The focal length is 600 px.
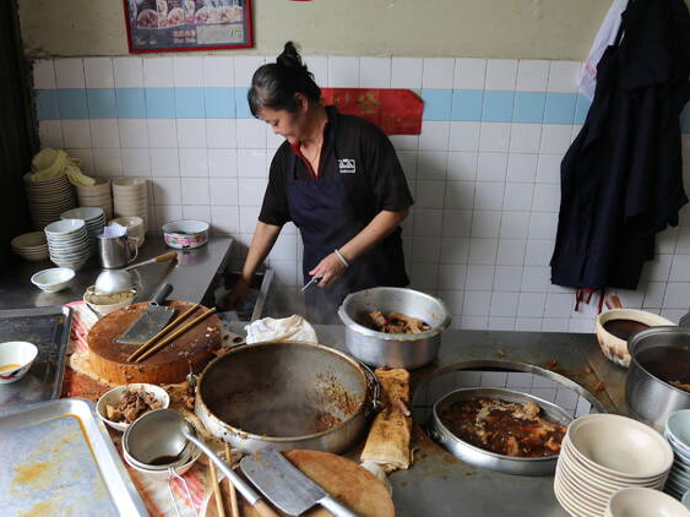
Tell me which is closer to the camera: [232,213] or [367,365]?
[367,365]

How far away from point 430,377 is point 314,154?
54.1 inches

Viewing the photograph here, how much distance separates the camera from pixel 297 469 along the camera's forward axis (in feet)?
4.68

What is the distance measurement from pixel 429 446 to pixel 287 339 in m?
0.59

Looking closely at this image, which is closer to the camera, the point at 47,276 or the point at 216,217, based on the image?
the point at 47,276

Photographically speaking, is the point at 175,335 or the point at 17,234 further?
the point at 17,234

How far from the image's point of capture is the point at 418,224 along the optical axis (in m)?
3.63

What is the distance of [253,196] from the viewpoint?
358 cm

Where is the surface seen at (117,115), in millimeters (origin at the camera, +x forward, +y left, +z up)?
(3390, 1330, 833)

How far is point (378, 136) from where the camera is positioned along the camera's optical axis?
284 cm

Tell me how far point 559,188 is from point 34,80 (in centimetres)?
310

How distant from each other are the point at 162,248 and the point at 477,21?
215 centimetres

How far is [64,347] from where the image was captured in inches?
80.9

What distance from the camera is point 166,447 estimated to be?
1.58 metres

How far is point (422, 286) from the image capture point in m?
3.80

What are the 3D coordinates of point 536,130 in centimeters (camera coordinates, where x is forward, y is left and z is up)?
(344, -107, 72)

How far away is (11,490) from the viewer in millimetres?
1449

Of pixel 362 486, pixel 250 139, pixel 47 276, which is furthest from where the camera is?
pixel 250 139

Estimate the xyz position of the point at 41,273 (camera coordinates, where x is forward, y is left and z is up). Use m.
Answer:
(2.83, 1.50, -0.08)

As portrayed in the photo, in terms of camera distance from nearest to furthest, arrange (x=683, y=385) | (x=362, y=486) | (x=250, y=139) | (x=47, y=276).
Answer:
(x=362, y=486) → (x=683, y=385) → (x=47, y=276) → (x=250, y=139)

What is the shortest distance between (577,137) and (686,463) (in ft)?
7.56

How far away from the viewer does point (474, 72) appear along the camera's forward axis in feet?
10.9

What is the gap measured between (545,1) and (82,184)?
108 inches
